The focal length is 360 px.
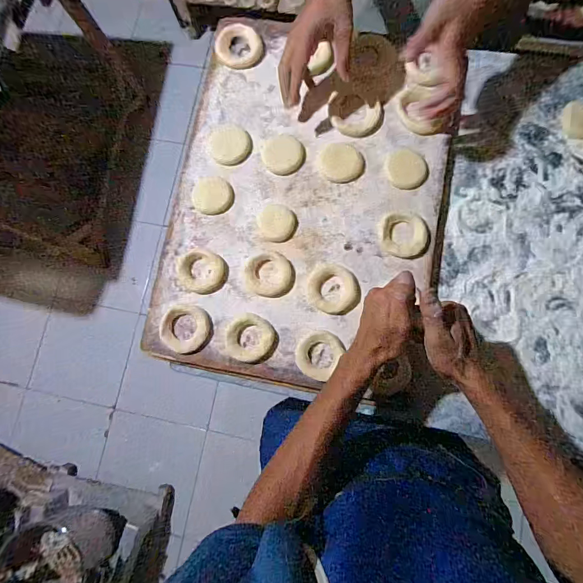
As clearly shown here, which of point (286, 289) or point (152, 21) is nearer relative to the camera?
point (286, 289)

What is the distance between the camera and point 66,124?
1.38m

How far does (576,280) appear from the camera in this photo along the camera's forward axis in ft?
1.78

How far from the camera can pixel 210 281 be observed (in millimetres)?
570

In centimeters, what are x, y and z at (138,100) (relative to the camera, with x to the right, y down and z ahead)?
(-69.9, -87.6, 164.6)

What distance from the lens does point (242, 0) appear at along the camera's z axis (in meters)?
1.48

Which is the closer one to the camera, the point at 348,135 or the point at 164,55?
the point at 348,135

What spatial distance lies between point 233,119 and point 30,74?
3.739 feet

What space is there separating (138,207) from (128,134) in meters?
0.33

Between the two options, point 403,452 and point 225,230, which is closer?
point 403,452

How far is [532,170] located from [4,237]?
1378 millimetres

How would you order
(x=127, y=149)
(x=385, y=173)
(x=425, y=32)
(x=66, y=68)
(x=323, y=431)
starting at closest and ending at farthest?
(x=323, y=431)
(x=425, y=32)
(x=385, y=173)
(x=66, y=68)
(x=127, y=149)

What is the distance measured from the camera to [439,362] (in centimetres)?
39.7

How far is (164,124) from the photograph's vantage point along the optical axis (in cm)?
175.0

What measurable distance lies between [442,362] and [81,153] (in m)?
1.56

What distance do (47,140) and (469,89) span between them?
139.6 cm

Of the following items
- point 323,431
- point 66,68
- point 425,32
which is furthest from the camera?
point 66,68

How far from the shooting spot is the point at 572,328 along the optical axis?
534mm

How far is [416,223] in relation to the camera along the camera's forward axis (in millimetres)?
550

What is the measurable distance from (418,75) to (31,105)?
1324mm

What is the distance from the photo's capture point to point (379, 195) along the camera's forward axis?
0.57 meters

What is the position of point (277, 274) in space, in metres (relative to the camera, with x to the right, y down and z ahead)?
(-0.022, -0.026, 0.556)

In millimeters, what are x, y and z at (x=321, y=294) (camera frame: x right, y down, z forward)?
(46, 4, 551)
